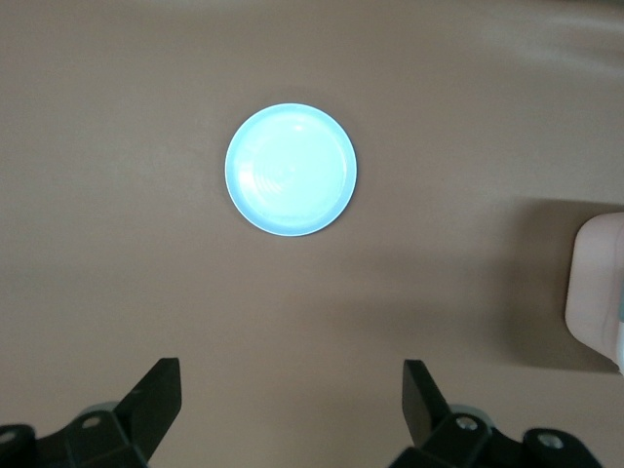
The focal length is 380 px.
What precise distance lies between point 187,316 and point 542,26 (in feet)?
2.187

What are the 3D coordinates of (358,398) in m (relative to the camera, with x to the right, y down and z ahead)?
(0.066, 0.245, 0.575)

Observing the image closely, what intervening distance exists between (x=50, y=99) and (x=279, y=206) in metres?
0.360

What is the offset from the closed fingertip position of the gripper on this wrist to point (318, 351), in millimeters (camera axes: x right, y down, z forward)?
(15, 108, 404)

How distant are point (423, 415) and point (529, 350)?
0.552 metres

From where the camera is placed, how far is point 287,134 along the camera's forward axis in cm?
53.5

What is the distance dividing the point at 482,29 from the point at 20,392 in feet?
2.842

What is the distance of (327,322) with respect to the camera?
56.6 centimetres

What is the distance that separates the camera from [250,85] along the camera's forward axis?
53.8cm

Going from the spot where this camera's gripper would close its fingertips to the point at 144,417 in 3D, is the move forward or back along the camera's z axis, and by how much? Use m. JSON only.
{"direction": "back", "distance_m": 0.044}

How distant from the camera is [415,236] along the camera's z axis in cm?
55.8

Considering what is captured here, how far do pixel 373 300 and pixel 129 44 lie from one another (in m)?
0.510

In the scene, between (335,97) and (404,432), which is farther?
(404,432)

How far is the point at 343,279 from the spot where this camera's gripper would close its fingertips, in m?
0.400

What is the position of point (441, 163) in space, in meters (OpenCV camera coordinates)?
(0.184, -0.109, 0.551)

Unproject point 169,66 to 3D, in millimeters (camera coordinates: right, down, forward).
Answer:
(-208, -244, 535)

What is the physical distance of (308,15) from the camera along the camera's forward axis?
533mm

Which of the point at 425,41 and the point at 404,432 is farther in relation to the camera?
the point at 404,432

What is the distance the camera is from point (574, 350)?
0.576 m

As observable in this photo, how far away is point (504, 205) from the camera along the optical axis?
0.557 m

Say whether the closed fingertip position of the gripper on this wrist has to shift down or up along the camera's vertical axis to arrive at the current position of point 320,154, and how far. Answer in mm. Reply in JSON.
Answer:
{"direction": "up", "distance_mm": 181}

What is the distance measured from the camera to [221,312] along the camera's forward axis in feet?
1.843

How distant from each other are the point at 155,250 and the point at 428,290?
16.08 inches

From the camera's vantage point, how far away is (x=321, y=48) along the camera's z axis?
0.536 m
